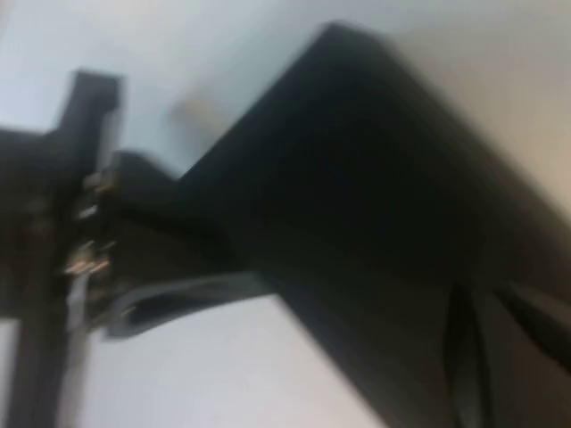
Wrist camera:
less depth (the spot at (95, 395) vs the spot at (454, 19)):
spot at (454, 19)
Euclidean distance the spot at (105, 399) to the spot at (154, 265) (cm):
17
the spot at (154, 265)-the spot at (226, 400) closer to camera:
spot at (154, 265)
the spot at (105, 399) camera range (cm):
31
